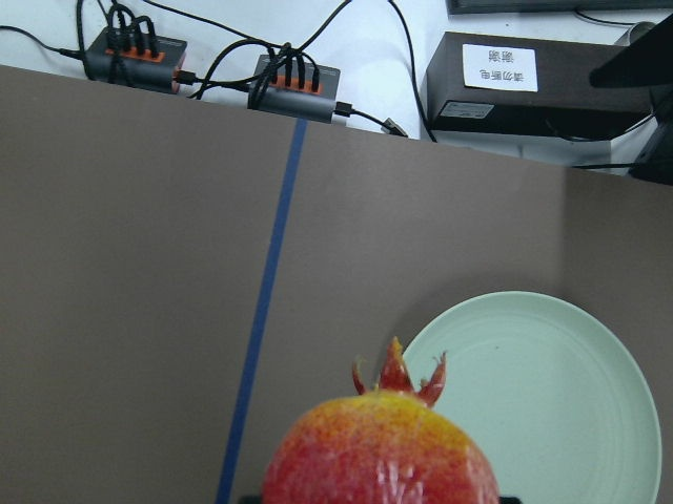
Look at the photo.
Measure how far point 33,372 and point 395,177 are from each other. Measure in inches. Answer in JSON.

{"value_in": 13.3}

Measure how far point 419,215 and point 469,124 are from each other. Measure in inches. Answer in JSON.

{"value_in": 7.0}

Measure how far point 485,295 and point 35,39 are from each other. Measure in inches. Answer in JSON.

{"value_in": 21.5}

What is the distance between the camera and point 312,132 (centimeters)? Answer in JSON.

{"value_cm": 44.1}

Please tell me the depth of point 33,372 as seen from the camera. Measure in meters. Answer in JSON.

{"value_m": 0.375}

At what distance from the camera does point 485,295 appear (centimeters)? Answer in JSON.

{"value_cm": 39.8}

